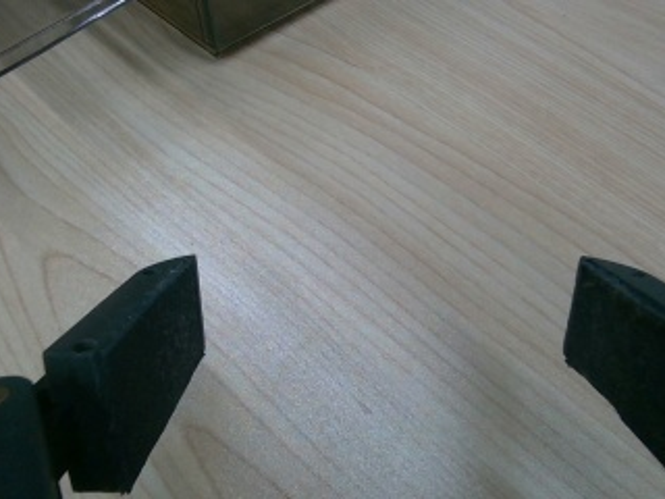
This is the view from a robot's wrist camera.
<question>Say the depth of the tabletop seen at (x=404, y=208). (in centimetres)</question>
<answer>14.8</answer>
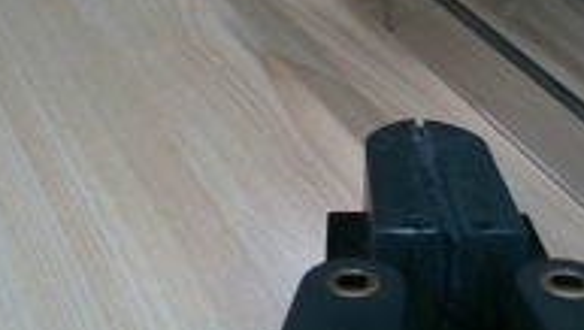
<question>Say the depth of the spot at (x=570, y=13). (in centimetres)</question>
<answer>20.8</answer>
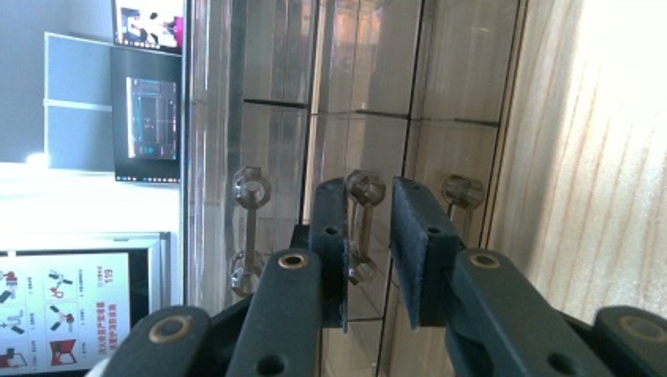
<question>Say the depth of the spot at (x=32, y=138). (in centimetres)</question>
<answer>158.3</answer>
